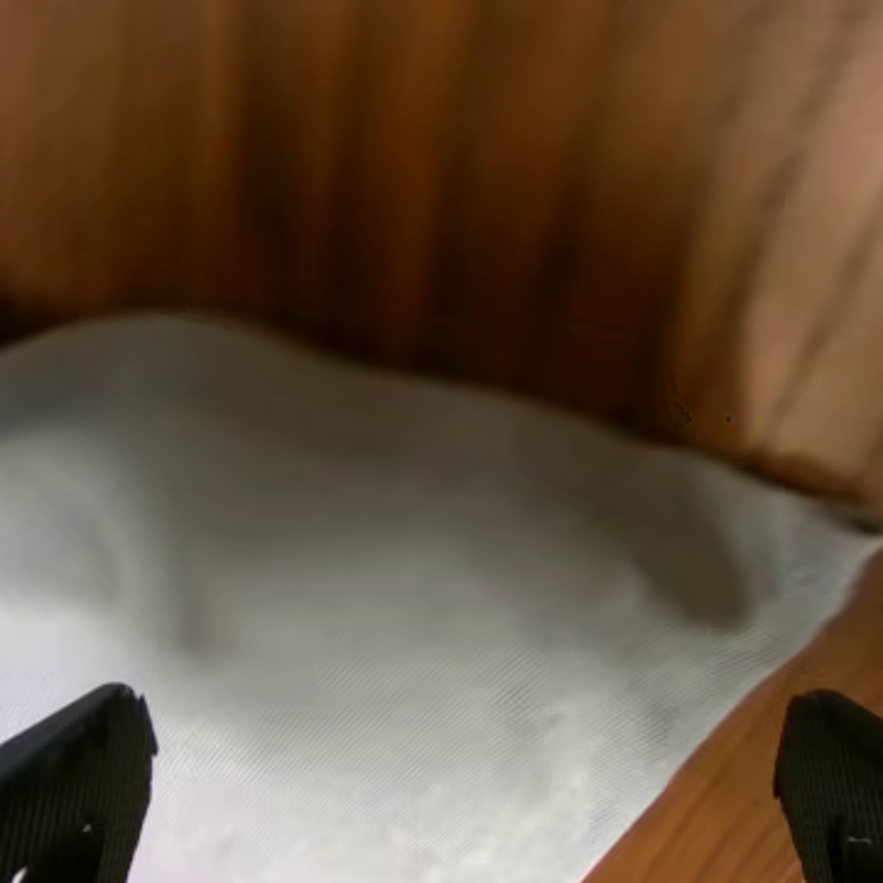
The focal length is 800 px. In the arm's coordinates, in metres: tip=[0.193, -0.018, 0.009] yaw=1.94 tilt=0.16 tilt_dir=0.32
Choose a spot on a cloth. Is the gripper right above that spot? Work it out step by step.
Cloth: pixel (440, 602)
Going straight down, the gripper lands at: (464, 609)
Offset right in the image ~ -0.003 m
Offset up in the image ~ 0.001 m
Image right, in the arm's axes = (cos(yaw), sin(yaw)) = (cos(1.94), sin(1.94)) = (-0.361, 0.933)
Image up, in the arm's axes = (-sin(yaw), cos(yaw)) = (-0.933, -0.361)
Move = offset right * image right + offset up * image up = -0.003 * (-0.361, 0.933) + 0.001 * (-0.933, -0.361) = (0.000, -0.003) m
New position = tip + move = (0.193, -0.018) + (0.000, -0.003) = (0.193, -0.021) m
Distance to move = sqrt(0.000**2 + (-0.003)**2) = 0.003 m
Lined up (within 0.02 m)? 0.003 < 0.02, so yes
